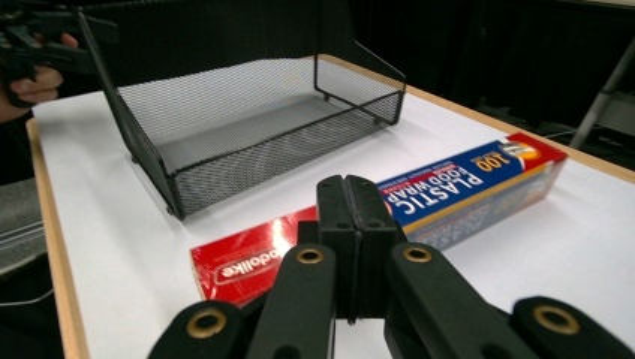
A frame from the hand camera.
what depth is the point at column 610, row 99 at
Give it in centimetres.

132.0 centimetres

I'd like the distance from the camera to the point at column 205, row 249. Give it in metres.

0.209 metres

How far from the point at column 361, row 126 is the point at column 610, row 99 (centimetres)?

149.6 centimetres

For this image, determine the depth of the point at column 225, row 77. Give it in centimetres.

44.2 centimetres

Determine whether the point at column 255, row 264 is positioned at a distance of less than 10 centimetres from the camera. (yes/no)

no

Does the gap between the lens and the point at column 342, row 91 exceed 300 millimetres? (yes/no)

yes

